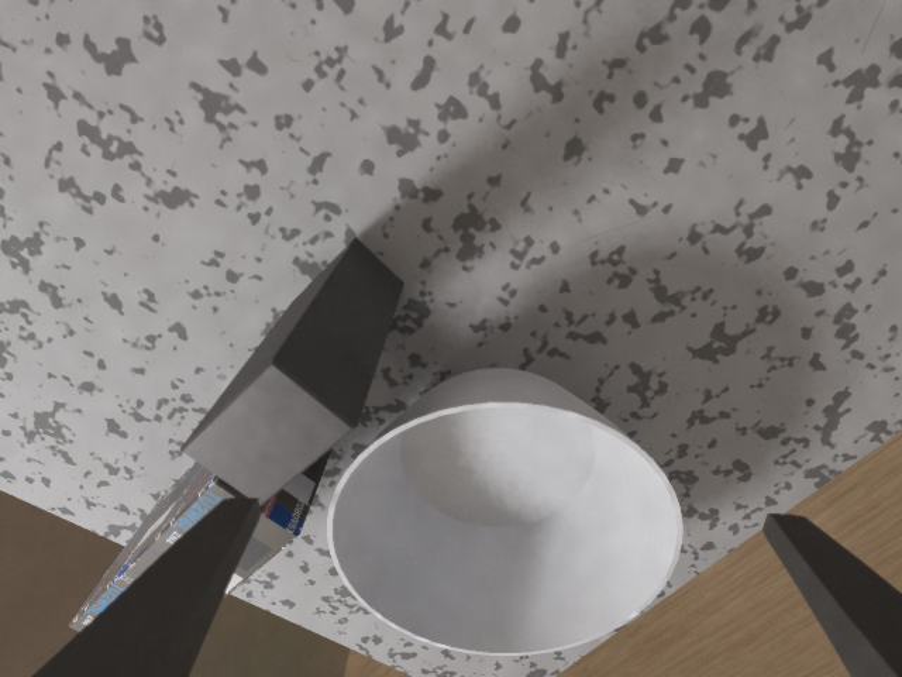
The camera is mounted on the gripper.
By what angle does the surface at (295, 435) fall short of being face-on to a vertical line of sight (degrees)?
0

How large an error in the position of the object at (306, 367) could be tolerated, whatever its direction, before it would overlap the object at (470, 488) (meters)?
0.022

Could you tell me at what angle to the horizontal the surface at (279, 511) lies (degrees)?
89

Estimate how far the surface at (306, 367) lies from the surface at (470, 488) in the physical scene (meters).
0.149

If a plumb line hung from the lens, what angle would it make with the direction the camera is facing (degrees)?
28

